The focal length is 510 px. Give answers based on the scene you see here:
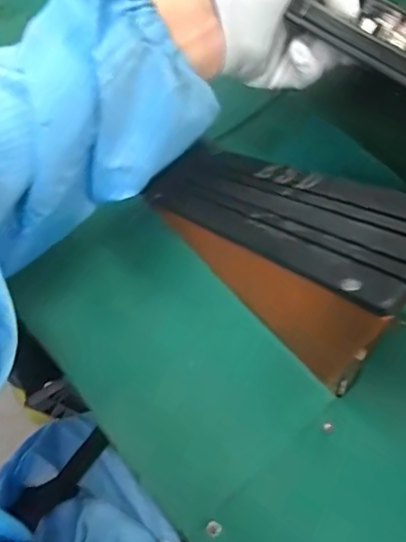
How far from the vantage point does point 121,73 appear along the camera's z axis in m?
0.283

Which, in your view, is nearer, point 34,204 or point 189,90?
point 189,90

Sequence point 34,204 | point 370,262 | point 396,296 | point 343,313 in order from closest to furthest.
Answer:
point 396,296
point 370,262
point 34,204
point 343,313

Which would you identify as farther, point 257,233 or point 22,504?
point 22,504

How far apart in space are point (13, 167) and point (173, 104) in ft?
0.327

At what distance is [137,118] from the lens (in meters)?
0.299

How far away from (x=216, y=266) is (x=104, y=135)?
183 millimetres

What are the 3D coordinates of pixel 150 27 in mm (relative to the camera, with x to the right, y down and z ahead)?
(-30, -139, 290)

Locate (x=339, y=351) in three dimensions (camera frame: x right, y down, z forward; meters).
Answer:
(0.109, 0.064, 0.405)

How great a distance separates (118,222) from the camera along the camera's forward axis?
43.7 centimetres

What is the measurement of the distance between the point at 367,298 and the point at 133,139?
0.164 meters

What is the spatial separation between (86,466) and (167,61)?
42.7 centimetres

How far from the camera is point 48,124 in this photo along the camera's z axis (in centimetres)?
28.5

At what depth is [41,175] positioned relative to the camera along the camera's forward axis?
30.8 centimetres

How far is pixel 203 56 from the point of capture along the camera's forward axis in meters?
0.308

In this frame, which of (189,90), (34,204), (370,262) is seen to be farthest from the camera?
(34,204)

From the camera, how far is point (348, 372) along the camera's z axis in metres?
0.406

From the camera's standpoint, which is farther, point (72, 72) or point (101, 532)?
point (101, 532)

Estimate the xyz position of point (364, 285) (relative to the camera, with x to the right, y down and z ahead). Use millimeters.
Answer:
(81, 7, 255)

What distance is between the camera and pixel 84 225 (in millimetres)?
428

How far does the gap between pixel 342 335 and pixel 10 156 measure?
27.4 cm

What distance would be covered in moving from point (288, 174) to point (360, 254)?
0.399 ft

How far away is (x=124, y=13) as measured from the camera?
0.923ft
